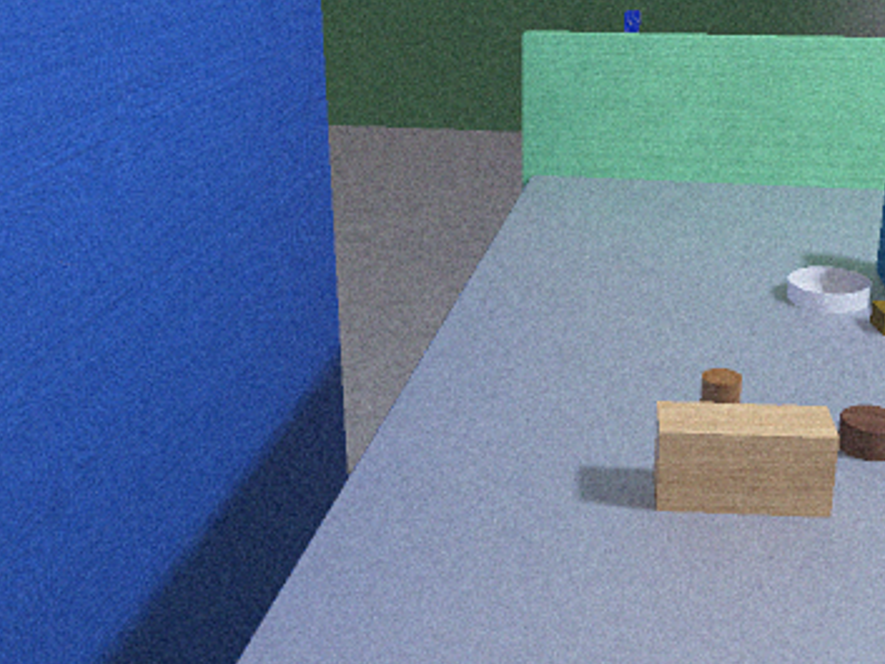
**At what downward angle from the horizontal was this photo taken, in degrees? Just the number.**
23

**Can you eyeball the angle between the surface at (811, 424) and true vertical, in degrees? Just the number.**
89

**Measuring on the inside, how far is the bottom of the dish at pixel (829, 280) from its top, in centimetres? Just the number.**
1.4

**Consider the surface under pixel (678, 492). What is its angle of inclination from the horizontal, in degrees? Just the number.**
90

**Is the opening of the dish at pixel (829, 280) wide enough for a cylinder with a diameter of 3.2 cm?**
Yes.

